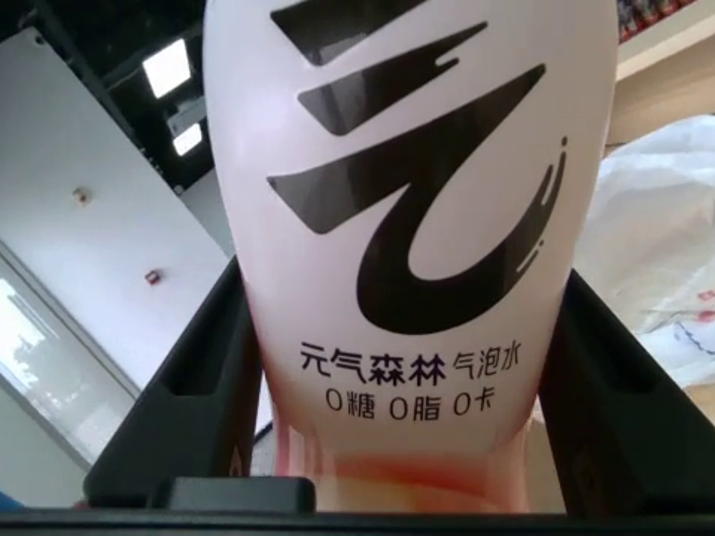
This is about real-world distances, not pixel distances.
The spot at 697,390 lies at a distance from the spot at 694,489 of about 0.382 m.
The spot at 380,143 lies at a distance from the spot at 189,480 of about 0.051 m.
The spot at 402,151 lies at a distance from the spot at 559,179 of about 0.024 m.
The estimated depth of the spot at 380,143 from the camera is 0.061 m.
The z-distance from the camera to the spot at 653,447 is 0.069 m.
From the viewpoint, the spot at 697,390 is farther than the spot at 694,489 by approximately 0.307 m.
